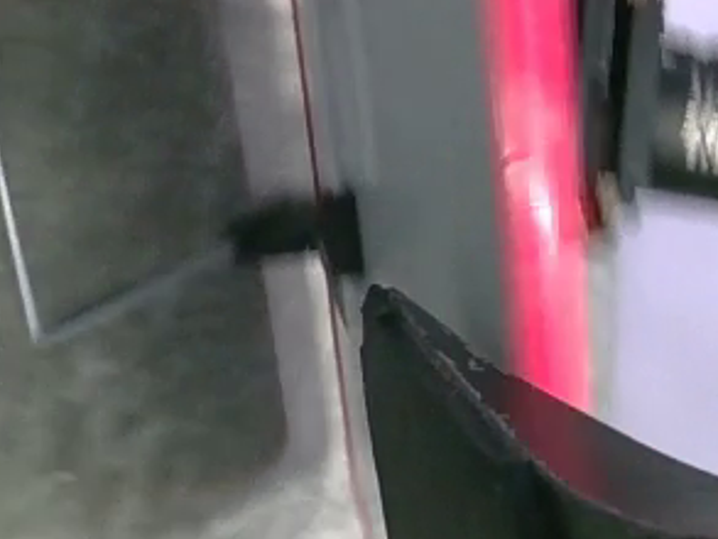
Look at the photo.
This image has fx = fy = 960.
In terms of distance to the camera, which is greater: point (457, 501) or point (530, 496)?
Point (457, 501).
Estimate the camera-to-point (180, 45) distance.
Around 36 centimeters.
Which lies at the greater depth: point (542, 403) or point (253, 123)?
Point (253, 123).
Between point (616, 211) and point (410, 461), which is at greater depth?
Point (616, 211).
